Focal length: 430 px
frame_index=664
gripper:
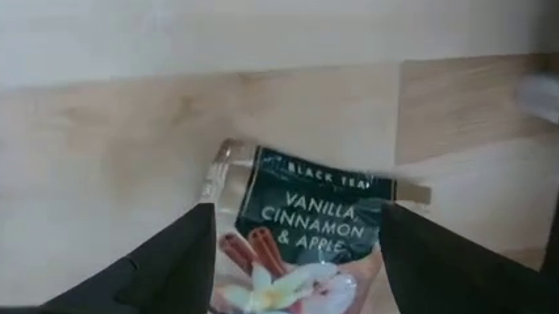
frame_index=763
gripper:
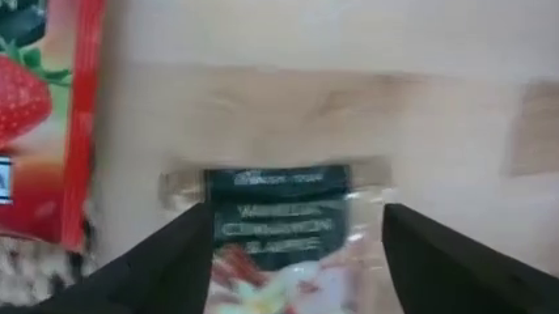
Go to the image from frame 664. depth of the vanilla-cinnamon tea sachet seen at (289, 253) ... 12.0 cm.
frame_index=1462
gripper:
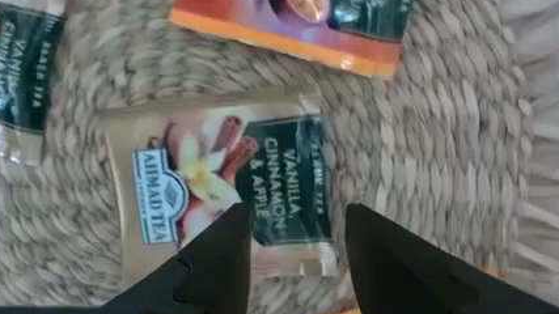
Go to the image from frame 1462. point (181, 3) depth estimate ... 13.9 cm.
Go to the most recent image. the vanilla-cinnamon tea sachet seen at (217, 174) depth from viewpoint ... 15.1 cm.
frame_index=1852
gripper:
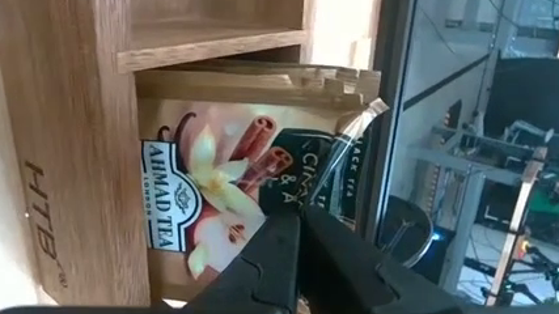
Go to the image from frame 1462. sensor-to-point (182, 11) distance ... 14.0 cm.
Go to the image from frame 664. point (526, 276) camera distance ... 7.0 cm.
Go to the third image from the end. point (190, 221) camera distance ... 9.2 cm.
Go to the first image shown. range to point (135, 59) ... 10.2 cm.
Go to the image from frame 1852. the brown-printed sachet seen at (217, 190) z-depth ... 11.6 cm.
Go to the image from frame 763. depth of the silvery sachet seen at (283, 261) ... 12.2 cm.
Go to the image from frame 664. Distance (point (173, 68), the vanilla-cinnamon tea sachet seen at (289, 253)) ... 5.9 cm.
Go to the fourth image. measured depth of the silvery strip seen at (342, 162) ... 11.0 cm.
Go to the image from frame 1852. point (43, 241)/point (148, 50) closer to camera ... Point (148, 50).
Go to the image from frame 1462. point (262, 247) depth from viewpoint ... 15.3 cm.
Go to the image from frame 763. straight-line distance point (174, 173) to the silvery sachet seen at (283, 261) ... 4.0 cm.
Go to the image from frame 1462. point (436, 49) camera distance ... 14.2 cm.
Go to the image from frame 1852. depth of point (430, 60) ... 308.5 cm.
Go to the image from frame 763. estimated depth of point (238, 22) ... 10.5 cm.
